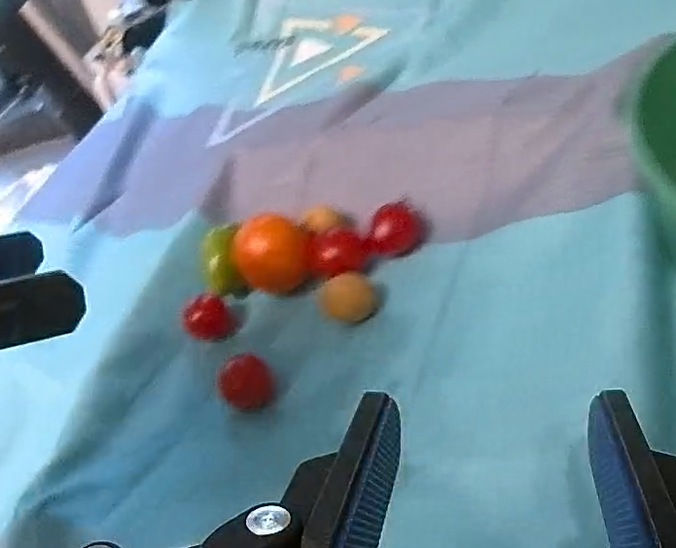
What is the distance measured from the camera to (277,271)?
0.323 metres

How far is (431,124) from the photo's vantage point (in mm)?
354

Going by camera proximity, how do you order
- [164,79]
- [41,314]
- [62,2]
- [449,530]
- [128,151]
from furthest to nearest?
[62,2], [164,79], [128,151], [449,530], [41,314]

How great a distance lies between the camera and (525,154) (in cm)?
31.1

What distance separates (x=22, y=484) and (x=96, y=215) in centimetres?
25.9

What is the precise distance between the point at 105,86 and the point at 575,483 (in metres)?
0.853

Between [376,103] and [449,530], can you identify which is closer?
[449,530]

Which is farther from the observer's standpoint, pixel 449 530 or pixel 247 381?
pixel 247 381

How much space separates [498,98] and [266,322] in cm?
19.3

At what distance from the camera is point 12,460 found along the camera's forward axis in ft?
1.069

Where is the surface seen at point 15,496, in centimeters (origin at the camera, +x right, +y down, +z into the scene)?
(-18.4, 11.8, 27.8)

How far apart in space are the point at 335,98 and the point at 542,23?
0.179m

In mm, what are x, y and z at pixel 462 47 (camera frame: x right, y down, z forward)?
(95, -185, 456)

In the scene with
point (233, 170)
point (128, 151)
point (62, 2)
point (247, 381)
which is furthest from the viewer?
point (62, 2)

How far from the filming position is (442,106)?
37.1 cm

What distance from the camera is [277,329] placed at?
12.76 inches

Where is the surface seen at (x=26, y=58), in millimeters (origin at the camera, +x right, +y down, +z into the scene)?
(-813, -505, 1290)

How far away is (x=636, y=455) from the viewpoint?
0.085 metres

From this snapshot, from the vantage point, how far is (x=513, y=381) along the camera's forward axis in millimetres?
226

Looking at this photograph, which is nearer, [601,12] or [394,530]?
[394,530]

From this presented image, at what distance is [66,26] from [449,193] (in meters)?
1.509

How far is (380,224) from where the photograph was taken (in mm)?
320

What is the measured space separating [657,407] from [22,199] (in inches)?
33.28
